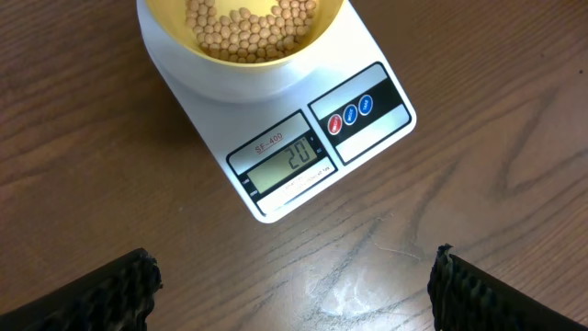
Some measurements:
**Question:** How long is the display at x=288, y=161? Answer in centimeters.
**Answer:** 5.1 cm or so.

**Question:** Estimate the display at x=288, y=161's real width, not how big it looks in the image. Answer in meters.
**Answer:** It measures about 0.018 m.

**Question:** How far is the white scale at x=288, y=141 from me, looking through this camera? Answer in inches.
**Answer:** About 8.8 in from the camera.

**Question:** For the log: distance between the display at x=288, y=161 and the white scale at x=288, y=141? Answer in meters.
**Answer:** roughly 0.015 m

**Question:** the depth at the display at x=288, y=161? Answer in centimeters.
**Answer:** The depth is 22.6 cm.

